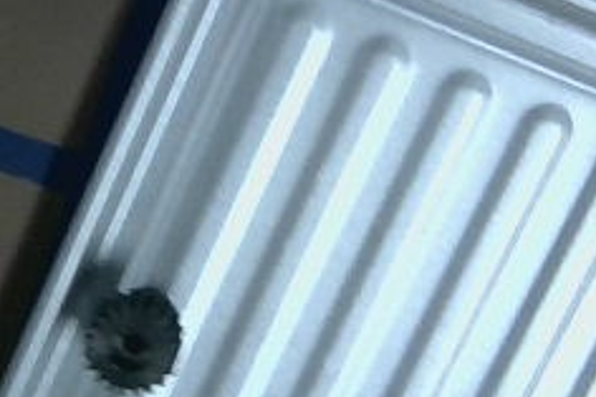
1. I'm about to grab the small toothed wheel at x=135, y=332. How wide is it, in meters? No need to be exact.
0.02m
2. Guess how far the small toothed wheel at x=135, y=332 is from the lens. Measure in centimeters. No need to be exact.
26cm
